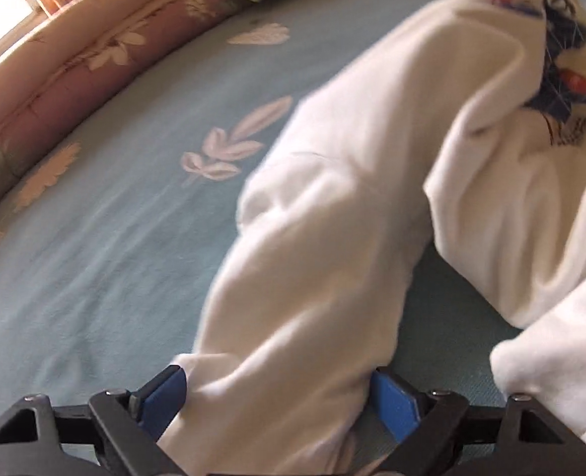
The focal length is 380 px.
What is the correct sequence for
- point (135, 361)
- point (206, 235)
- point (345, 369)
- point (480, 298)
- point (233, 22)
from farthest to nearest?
point (233, 22) → point (206, 235) → point (135, 361) → point (480, 298) → point (345, 369)

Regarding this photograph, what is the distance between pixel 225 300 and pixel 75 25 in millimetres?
724

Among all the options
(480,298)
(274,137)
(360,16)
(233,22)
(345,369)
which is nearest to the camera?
(345,369)

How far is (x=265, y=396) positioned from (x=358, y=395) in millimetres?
34

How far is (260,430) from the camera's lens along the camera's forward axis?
11.3 cm

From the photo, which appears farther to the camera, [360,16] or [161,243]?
[360,16]

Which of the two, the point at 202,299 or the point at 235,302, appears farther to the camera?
the point at 202,299

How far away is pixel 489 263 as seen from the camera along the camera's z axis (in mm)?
132

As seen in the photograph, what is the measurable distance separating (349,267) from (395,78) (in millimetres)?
79

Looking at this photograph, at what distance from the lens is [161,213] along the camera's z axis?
0.289m

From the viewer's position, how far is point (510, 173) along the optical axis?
0.435 feet

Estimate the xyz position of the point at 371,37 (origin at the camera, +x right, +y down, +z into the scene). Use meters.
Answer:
(0.088, -0.227, 0.372)

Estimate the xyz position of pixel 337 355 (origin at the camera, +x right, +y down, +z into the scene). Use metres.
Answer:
(0.015, 0.040, 0.123)

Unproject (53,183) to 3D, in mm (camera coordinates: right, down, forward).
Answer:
(-343, -89, 460)

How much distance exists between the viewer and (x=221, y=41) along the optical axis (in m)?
0.563

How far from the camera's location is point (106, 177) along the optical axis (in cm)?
38.3

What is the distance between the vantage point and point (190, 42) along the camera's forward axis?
2.134 ft

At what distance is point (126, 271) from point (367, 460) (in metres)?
0.217

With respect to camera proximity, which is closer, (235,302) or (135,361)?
(235,302)

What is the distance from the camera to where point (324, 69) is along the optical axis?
351 mm

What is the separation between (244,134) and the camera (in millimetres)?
318

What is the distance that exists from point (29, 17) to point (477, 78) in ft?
7.714

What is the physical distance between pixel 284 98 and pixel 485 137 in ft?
0.816
